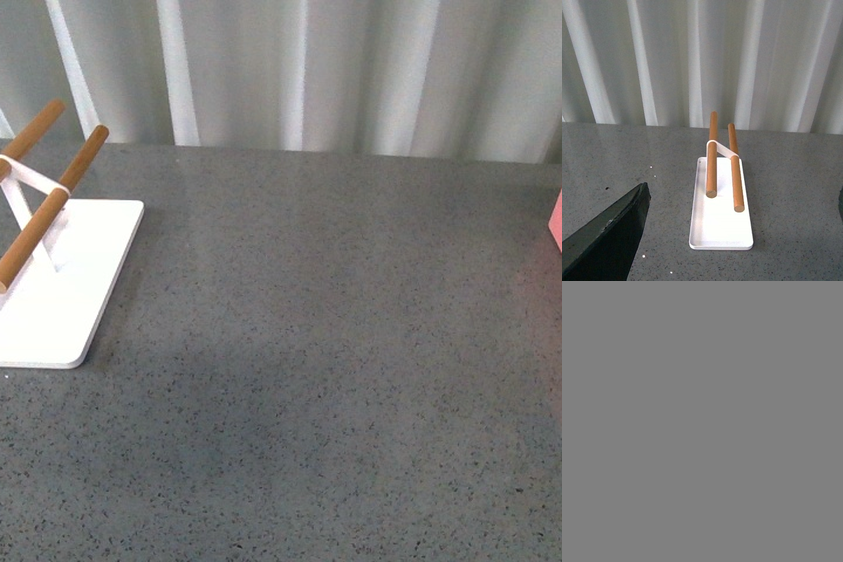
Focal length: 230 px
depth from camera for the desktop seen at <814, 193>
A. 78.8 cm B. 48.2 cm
B
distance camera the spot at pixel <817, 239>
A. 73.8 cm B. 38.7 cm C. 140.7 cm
B
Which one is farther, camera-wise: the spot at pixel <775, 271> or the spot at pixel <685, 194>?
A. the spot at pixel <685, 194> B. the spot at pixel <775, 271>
A
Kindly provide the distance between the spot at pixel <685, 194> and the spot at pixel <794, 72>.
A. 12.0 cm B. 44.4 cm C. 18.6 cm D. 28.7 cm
B
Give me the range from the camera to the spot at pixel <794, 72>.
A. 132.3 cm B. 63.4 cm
B
